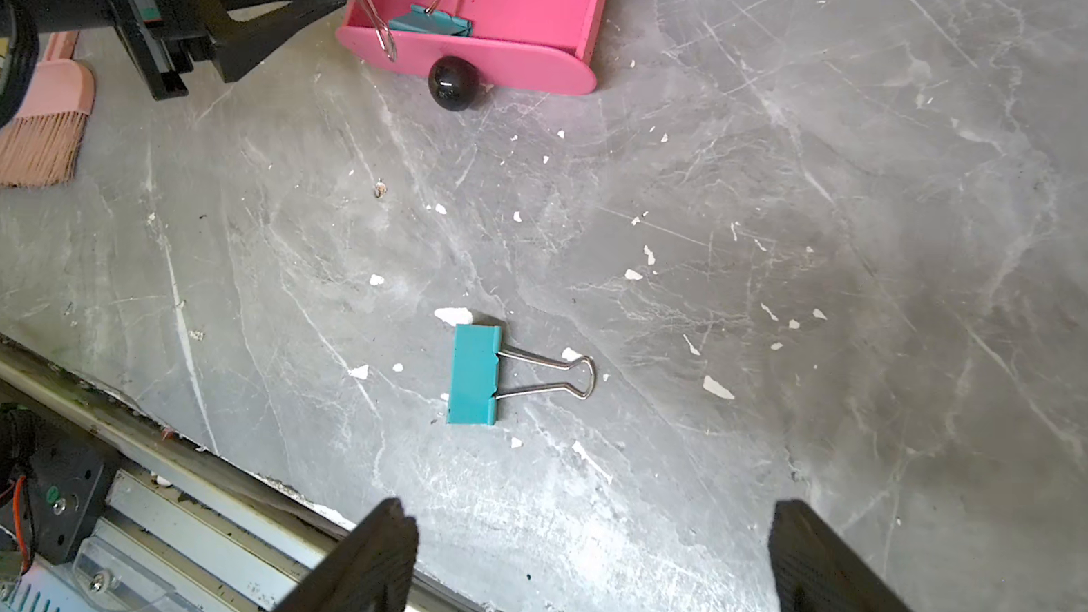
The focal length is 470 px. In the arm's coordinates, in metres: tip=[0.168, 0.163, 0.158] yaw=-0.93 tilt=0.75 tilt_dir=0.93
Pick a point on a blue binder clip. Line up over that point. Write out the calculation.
Blue binder clip: at (480, 352)
Spot straight below the gripper: (662, 442)
Offset right in the picture ≈ -0.098 m
Offset up in the picture ≈ 0.042 m
Picture right, in the arm's axes = (cos(yaw), sin(yaw)) = (cos(-0.93), sin(-0.93)) = (0.598, -0.802)
Picture up, in the arm's axes = (-sin(yaw), cos(yaw)) = (0.802, 0.598)
Move = offset right × picture right + offset up × picture up = -0.098 × (0.598, -0.802) + 0.042 × (0.802, 0.598) = (-0.025, 0.104) m
Target = tip + move = (0.168, 0.163) + (-0.025, 0.104) = (0.143, 0.267) m
Distance to move = √((-0.025)² + 0.104²) = 0.107 m
Lined up already (within 0.02 m)? 0.107 ≥ 0.02, so no
